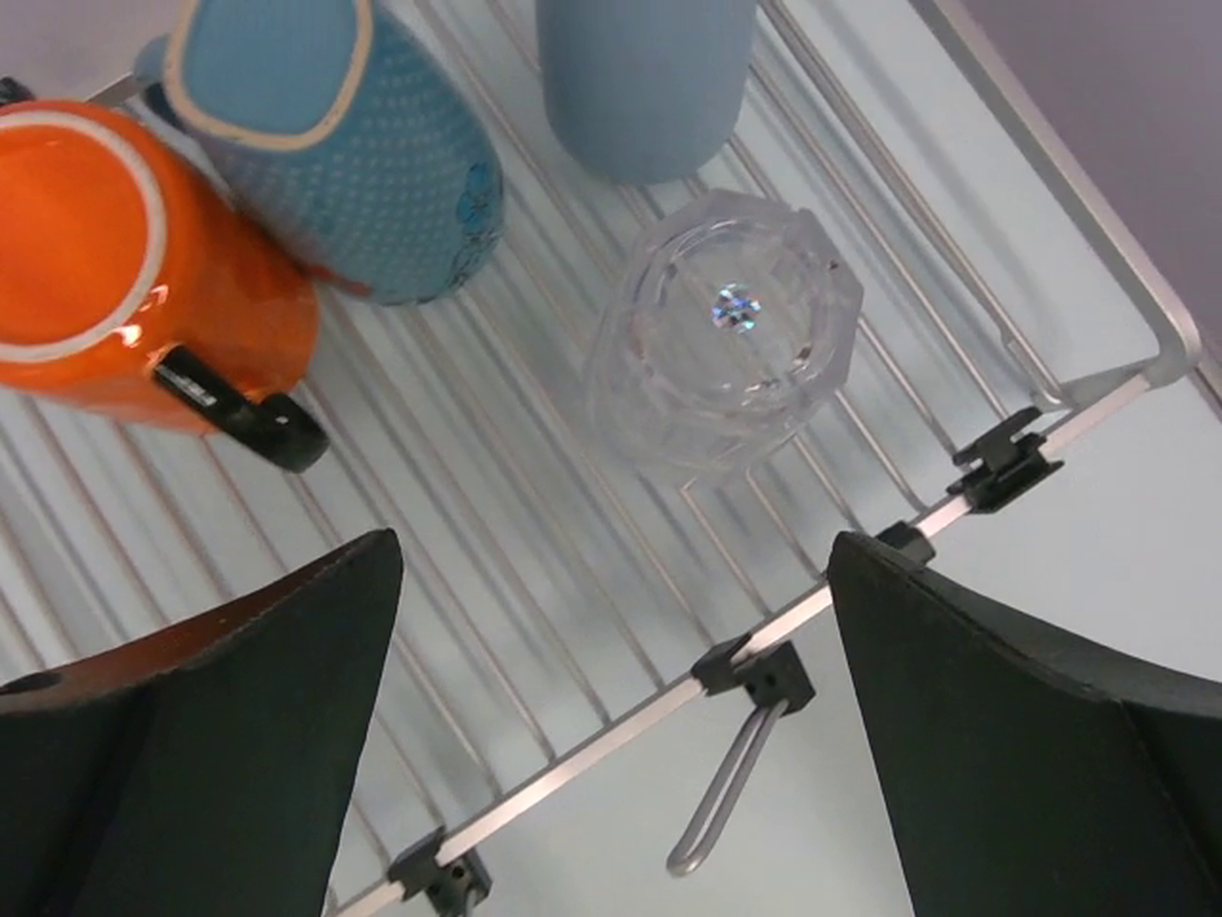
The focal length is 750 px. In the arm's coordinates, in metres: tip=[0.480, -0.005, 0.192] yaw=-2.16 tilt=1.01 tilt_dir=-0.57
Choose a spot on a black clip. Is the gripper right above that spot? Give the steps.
Black clip: at (1012, 467)
Going straight down, the gripper lands at: (629, 552)
Gap right in the picture ≈ 0.129 m
Gap up in the picture ≈ 0.027 m
Picture right, in the arm's axes = (cos(yaw), sin(yaw)) = (cos(-2.16), sin(-2.16)) = (-0.556, -0.831)
Picture up, in the arm's axes = (-sin(yaw), cos(yaw)) = (0.831, -0.556)
Move = gap right × picture right + gap up × picture up = 0.129 × (-0.556, -0.831) + 0.027 × (0.831, -0.556) = (-0.049, -0.122) m
New position = tip + move = (0.480, -0.005) + (-0.049, -0.122) = (0.431, -0.127) m
Length of the move = √((-0.049)² + (-0.122)²) = 0.131 m
Lined up (within 0.02 m)? 0.131 ≥ 0.02, so no
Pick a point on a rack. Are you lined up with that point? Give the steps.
Rack: at (569, 583)
Going straight down, the gripper lands at: (629, 552)
Gap right in the picture ≈ -0.025 m
Gap up in the picture ≈ -0.013 m
Picture right, in the arm's axes = (cos(yaw), sin(yaw)) = (cos(-2.16), sin(-2.16)) = (-0.556, -0.831)
Picture up, in the arm's axes = (-sin(yaw), cos(yaw)) = (0.831, -0.556)
Move = gap right × picture right + gap up × picture up = -0.025 × (-0.556, -0.831) + (-0.013) × (0.831, -0.556) = (0.003, 0.028) m
New position = tip + move = (0.480, -0.005) + (0.003, 0.028) = (0.483, 0.023) m
Length of the move = √(0.003² + 0.028²) = 0.028 m
Lined up (within 0.02 m)? 0.028 ≥ 0.02, so no
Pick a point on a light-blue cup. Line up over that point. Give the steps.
Light-blue cup: at (340, 138)
Going straight down, the gripper lands at: (629, 552)
Gap right in the picture ≈ -0.067 m
Gap up in the picture ≈ 0.101 m
Picture right, in the arm's axes = (cos(yaw), sin(yaw)) = (cos(-2.16), sin(-2.16)) = (-0.556, -0.831)
Picture up, in the arm's axes = (-sin(yaw), cos(yaw)) = (0.831, -0.556)
Move = gap right × picture right + gap up × picture up = -0.067 × (-0.556, -0.831) + 0.101 × (0.831, -0.556) = (0.121, 0.000) m
New position = tip + move = (0.480, -0.005) + (0.121, 0.000) = (0.601, -0.005) m
Length of the move = √(0.121² + 0.000²) = 0.121 m
Already lined up (within 0.02 m)? 0.121 ≥ 0.02, so no
